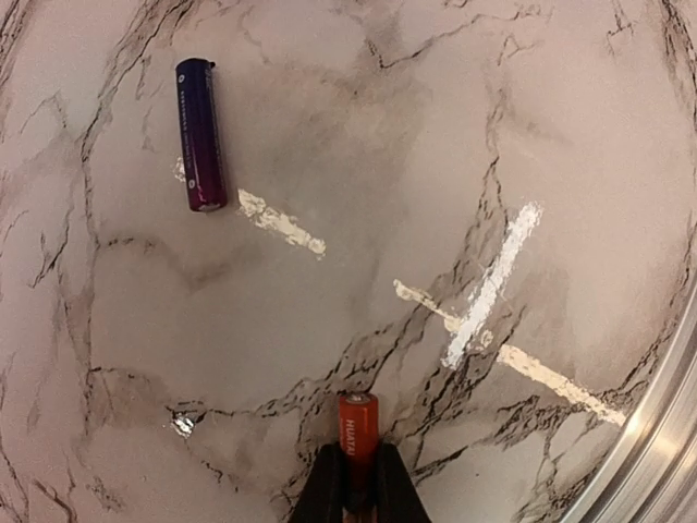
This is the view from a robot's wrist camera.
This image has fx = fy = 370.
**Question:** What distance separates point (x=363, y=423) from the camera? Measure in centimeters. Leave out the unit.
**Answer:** 8.8

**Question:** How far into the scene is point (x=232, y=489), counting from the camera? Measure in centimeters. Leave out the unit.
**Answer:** 9.7

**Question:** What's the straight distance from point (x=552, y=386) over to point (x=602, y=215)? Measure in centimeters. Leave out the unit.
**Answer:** 5.3

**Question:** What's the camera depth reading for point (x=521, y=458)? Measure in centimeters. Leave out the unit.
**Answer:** 9.4

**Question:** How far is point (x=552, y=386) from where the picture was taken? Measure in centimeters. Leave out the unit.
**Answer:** 9.3

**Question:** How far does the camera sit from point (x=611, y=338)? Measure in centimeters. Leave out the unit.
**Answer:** 9.3

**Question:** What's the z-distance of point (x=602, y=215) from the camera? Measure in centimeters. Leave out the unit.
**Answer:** 9.1

